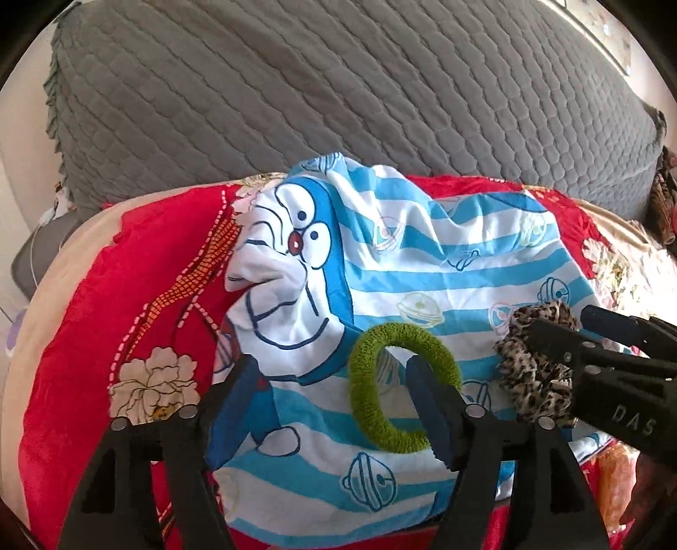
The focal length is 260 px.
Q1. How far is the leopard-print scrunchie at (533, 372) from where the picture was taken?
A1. 13.2 cm

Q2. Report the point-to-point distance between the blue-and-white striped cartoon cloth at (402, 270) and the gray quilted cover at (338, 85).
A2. 32.5 cm

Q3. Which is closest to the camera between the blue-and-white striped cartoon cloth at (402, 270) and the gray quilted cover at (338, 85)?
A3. the blue-and-white striped cartoon cloth

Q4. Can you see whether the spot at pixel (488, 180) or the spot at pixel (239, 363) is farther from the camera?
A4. the spot at pixel (488, 180)

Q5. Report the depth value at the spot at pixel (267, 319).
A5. 13.7 cm

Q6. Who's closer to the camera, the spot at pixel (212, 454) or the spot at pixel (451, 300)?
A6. the spot at pixel (212, 454)

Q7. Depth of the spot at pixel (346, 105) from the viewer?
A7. 34.6 cm

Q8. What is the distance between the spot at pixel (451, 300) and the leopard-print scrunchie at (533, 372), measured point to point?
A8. 9.8 cm

